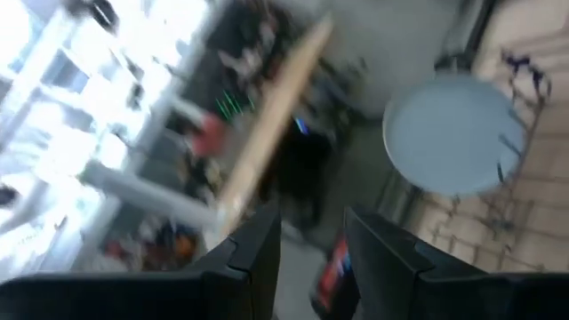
Seen from the camera, point (250, 63) lies at a depth of 2.8 m.
Point (131, 65) has a depth from the camera of 2.9 m.
Point (276, 197) is at a depth of 2.3 m.
Point (198, 221) has a depth from the camera of 2.0 m.
From the look of it, point (481, 199) is 0.4 m from the camera.
